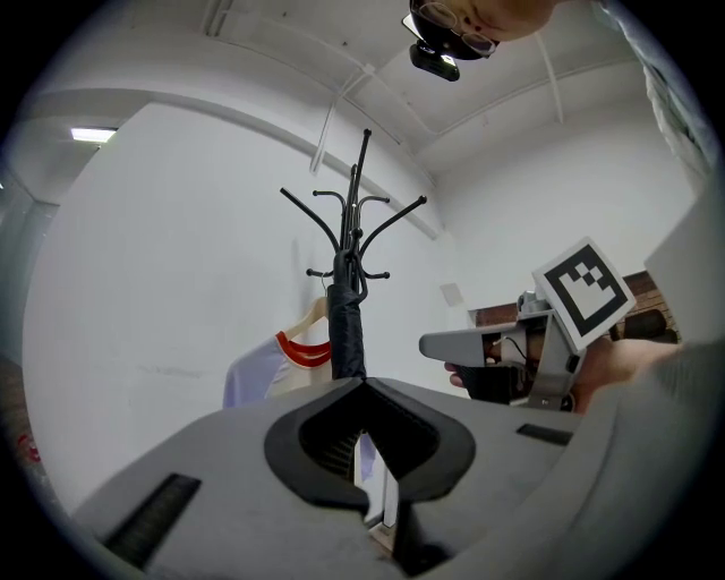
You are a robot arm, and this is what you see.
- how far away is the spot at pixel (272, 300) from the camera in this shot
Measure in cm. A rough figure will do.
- 57cm
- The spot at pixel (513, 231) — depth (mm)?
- 1208mm
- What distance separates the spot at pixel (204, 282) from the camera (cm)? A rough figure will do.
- 43cm
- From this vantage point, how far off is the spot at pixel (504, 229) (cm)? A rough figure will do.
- 127cm
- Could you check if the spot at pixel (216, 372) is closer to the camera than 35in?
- Yes
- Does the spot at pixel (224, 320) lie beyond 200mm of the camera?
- Yes
